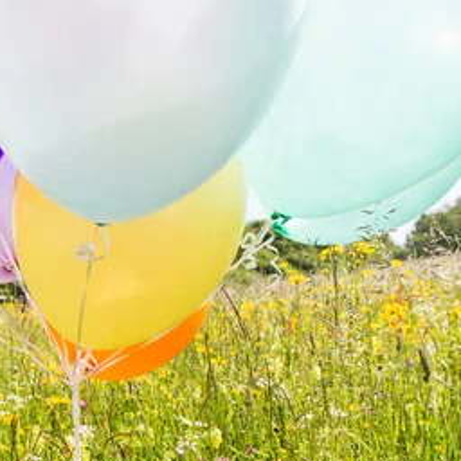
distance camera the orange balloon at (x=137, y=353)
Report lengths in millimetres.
About 1499 mm
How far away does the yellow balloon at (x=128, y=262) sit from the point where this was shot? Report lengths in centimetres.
About 131.3 cm
